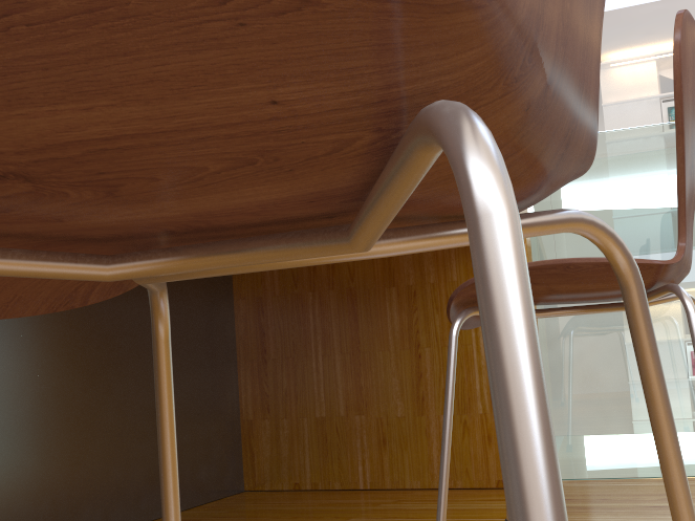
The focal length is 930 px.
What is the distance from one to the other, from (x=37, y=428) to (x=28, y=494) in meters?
0.11

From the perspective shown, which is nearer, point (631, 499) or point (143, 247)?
point (143, 247)

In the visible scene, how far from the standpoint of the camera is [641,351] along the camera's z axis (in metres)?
0.48

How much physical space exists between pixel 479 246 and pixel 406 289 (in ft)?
6.23

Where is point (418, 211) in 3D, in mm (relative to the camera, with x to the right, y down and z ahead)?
(30, -21, 394)

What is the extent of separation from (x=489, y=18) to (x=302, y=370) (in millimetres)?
1952

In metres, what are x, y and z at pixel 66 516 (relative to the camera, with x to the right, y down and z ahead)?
(-0.50, 0.45, 1.64)

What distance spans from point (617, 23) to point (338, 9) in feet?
24.7

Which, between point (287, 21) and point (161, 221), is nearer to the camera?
point (287, 21)

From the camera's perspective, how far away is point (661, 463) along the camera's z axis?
19.1 inches

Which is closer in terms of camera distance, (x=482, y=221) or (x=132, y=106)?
(x=482, y=221)

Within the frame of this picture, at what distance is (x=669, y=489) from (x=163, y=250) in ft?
0.95

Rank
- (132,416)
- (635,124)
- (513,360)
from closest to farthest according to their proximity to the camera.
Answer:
(513,360), (132,416), (635,124)

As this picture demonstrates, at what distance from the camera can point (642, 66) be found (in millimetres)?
7997

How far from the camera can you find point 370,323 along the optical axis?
2.13 metres

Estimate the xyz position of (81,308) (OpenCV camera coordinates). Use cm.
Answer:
(-50, 9, 174)

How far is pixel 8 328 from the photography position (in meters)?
1.56

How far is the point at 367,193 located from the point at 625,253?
7.6 inches

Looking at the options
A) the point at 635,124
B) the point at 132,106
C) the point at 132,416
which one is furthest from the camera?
the point at 635,124

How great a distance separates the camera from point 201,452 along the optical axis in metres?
2.07

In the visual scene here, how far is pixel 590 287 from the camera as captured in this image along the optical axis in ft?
3.79

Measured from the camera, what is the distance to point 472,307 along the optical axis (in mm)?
1236

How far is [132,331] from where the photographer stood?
1.88m
